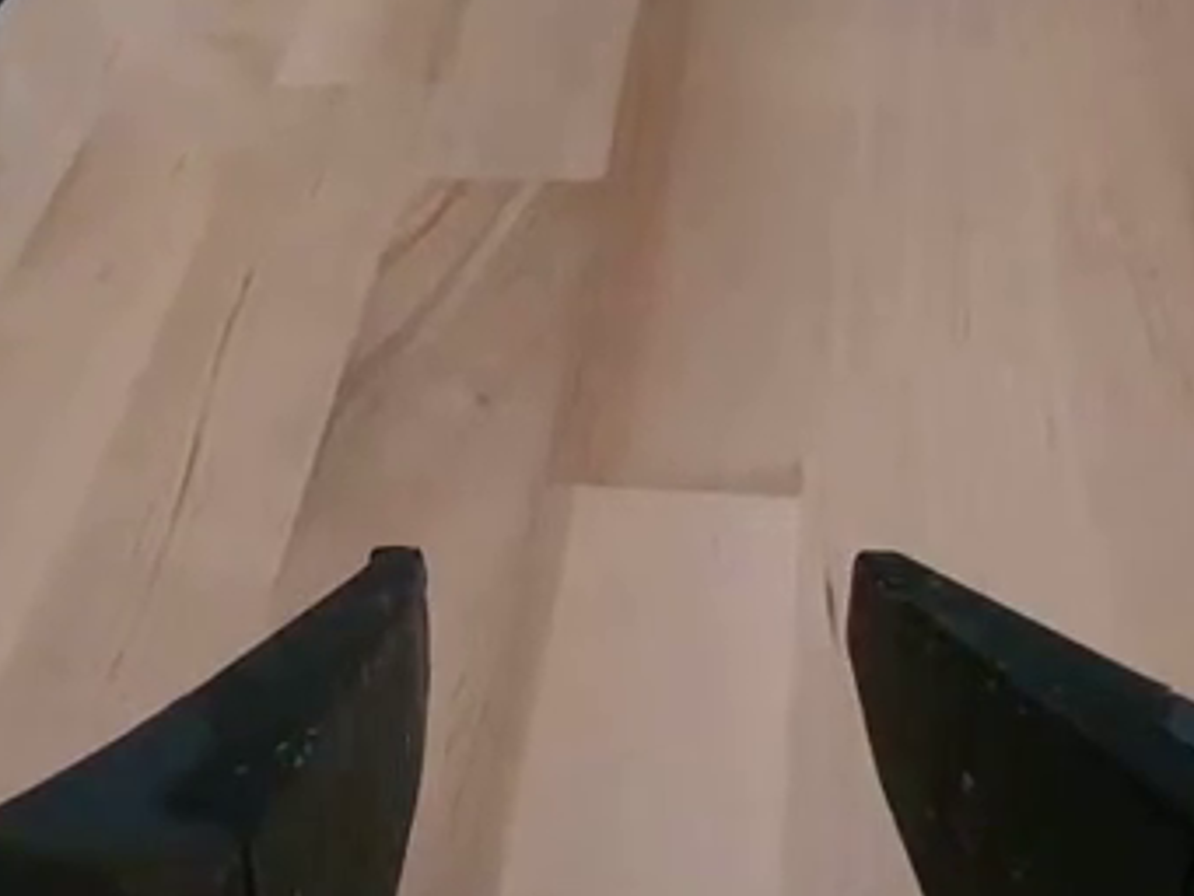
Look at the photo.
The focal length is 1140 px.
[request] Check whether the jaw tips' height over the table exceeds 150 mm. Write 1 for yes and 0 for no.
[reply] 0
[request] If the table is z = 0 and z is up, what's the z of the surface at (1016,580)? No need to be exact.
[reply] 0 mm
